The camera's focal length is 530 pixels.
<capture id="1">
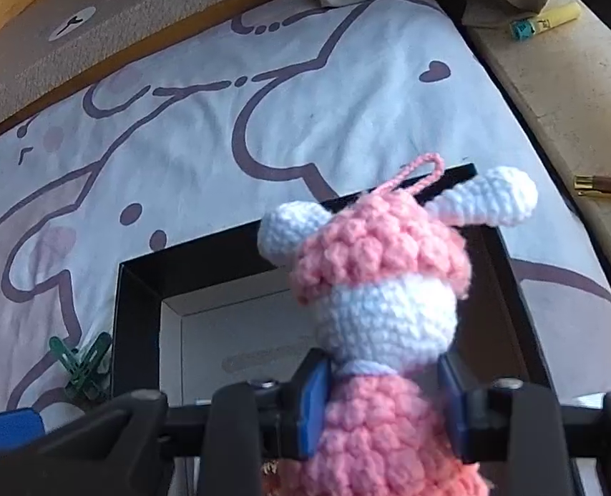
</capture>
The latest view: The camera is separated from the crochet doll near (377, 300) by 129 mm.
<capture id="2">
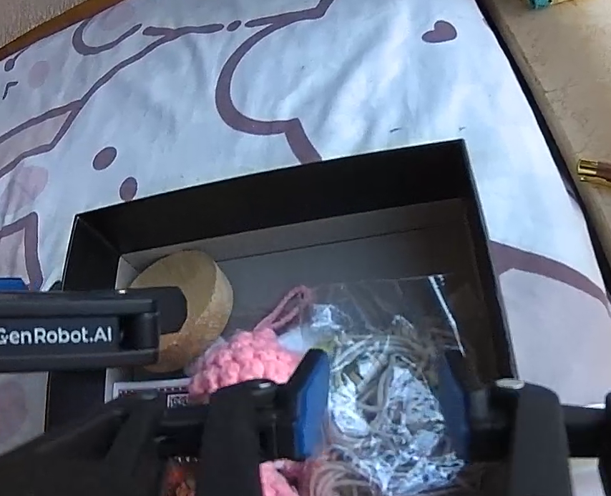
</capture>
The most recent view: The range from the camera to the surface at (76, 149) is 389 mm.
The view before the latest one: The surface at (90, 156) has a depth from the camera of 470 mm.
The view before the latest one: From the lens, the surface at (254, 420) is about 83 mm away.
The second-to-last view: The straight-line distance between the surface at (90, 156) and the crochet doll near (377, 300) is 419 mm.
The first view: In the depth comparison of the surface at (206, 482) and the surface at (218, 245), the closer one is the surface at (206, 482).
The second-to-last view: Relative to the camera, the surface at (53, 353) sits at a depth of 327 mm.
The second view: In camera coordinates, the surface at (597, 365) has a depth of 229 mm.
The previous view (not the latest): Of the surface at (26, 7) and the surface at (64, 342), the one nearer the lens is the surface at (64, 342).
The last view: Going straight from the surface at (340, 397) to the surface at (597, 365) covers 131 mm.
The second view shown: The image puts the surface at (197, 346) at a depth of 251 mm.
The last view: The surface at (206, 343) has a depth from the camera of 252 mm.
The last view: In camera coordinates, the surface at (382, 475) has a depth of 189 mm.
